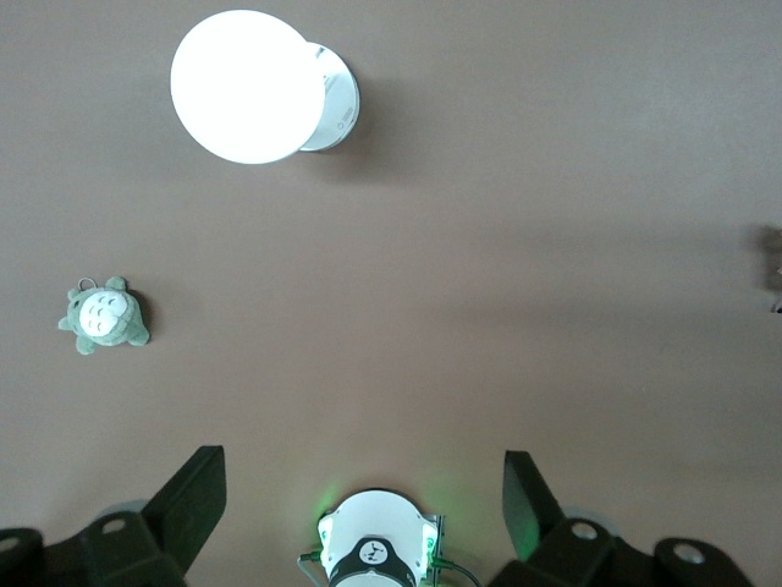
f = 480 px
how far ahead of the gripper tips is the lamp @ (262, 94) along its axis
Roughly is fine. 22 centimeters.
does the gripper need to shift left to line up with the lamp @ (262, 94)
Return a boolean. True
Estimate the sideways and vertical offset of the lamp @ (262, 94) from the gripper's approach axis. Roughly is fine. 9 centimeters to the left / 20 centimeters up.
